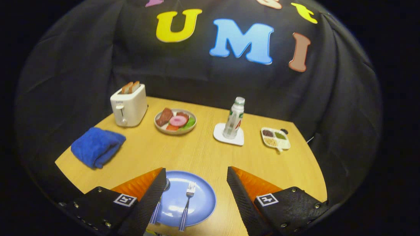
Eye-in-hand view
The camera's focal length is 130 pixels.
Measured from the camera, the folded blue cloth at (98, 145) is 28.4 centimeters away.
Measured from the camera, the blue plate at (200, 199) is 27.0 centimeters away.
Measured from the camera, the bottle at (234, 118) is 48.7 centimeters away.
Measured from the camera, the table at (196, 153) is 44.1 centimeters away.
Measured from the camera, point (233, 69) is 64.9 centimeters away.
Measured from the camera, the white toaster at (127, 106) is 44.6 centimeters away.
